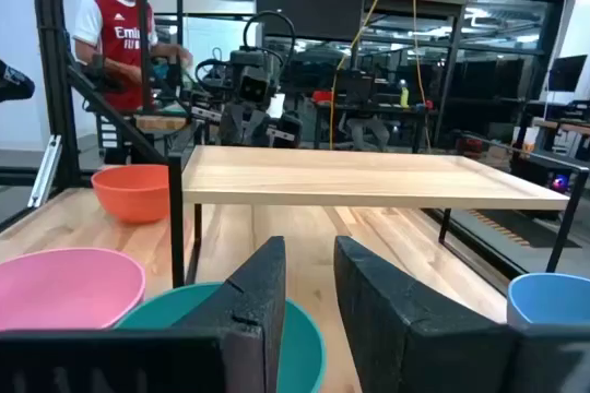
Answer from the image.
To tow the pink bowl at pixel <72, 288> toward the nearer side edge of the picture, do you pull it right? No.
Would the pink bowl at pixel <72, 288> have to move leftward in the picture to reach its centre? No.
